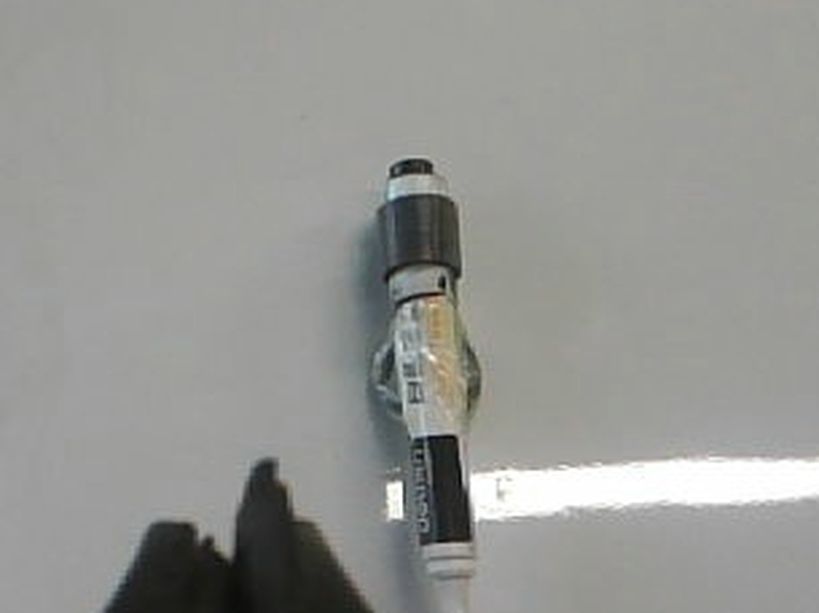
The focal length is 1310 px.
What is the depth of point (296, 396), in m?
0.383
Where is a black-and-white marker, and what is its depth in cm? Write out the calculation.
Pixel: (425, 404)
Edges: (426, 159), (426, 571)
Apparent span = 571 - 159 = 412 px
Physical span ≈ 11.5 cm
Depth = focal length · physical span / apparent span = 1310 · 11.5 / 412 = 36.6 cm
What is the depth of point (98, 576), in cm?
37.6
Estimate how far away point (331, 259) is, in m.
0.391
